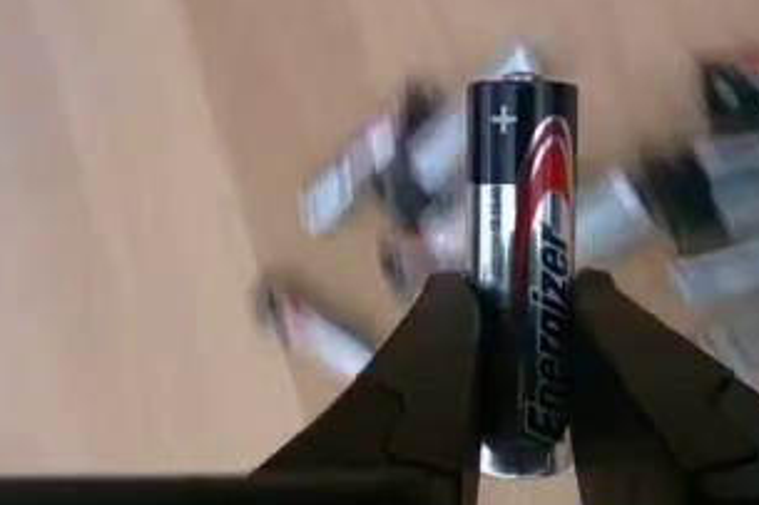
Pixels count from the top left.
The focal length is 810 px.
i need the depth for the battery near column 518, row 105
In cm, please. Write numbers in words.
nine centimetres
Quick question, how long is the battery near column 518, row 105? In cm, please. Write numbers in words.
five centimetres
